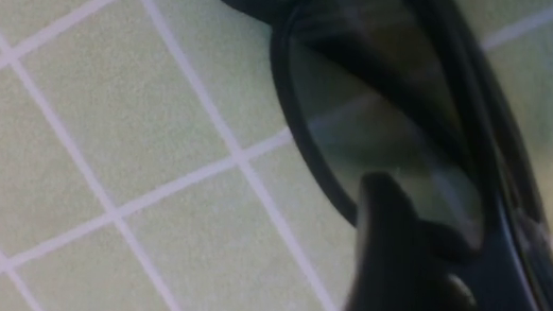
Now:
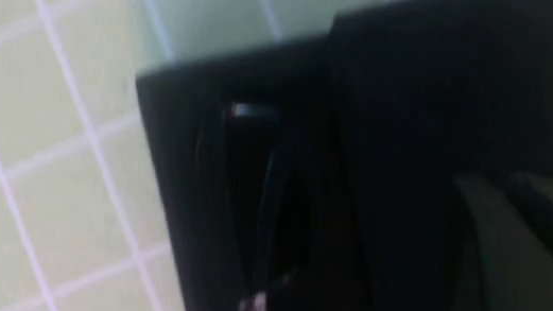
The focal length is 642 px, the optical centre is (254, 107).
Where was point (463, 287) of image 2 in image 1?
on the gripper
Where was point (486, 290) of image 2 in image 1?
on the gripper
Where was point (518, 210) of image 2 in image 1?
on the gripper
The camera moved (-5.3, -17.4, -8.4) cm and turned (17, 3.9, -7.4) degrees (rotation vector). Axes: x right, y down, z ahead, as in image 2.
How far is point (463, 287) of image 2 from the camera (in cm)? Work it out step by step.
In image 1: it moves with the camera, so can't triangulate
Depth by eye ≈ 10.6 cm
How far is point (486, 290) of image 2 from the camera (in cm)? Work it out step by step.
In image 1: it moves with the camera, so can't triangulate
Depth by eye ≈ 7.7 cm
